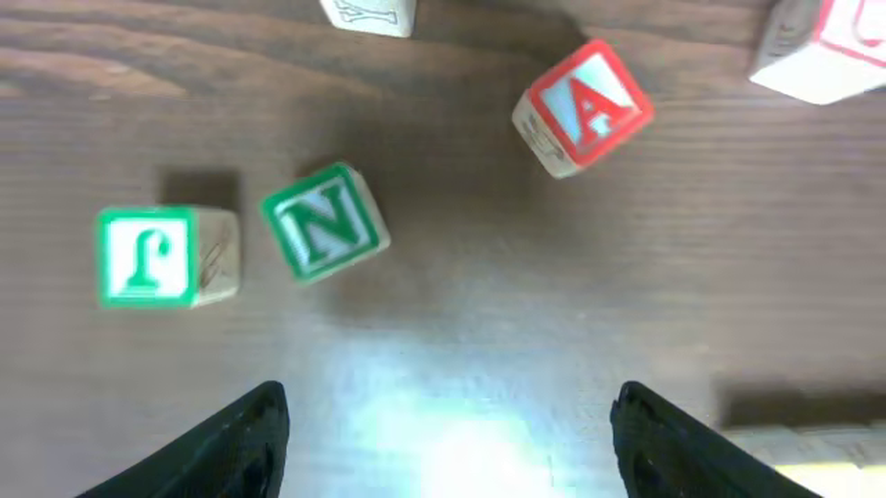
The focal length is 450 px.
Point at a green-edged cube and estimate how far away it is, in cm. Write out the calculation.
Pixel: (321, 215)
Edges: (305, 179), (347, 264)
Size in pixels = sqrt((347 - 305)^2 + (264 - 179)^2) = 95 px
Physical size ≈ 2.9 cm
Distance = focal length * physical size / size in pixels = 450 * 2.9 / 95 = 13.7 cm
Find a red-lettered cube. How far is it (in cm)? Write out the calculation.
Pixel: (583, 109)
Edges: (531, 146), (629, 74)
Size in pixels = sqrt((629 - 531)^2 + (146 - 74)^2) = 122 px
Physical size ≈ 3.8 cm
Distance = focal length * physical size / size in pixels = 450 * 3.8 / 122 = 14.0 cm
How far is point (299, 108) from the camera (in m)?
0.167
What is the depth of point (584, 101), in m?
0.137
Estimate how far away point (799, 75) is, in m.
0.155
